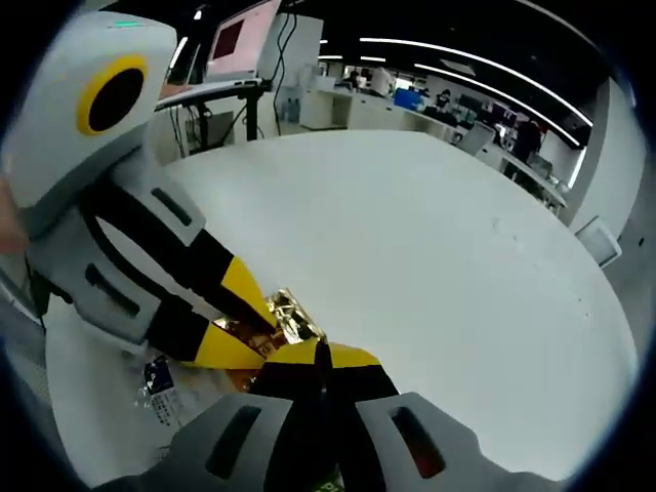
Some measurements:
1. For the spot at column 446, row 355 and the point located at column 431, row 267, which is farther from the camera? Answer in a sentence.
Of the spot at column 446, row 355 and the point located at column 431, row 267, the one farther from the camera is the point located at column 431, row 267.
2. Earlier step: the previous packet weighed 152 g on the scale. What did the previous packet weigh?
152 g
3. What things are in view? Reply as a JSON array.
["white table", "grey gripper with yellow-tipped fingers", "second gripper", "shiny gold packet", "clear packet with a dark label", "monitor", "desks", "ceiling lights"]
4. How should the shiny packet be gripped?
Gently, without crushing it.
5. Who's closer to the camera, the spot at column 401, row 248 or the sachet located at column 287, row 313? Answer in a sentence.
When the spot at column 401, row 248 and the sachet located at column 287, row 313 are compared by distance to the camera, the closer is the sachet located at column 287, row 313.
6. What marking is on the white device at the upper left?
It has a yellow ring around a black circle.
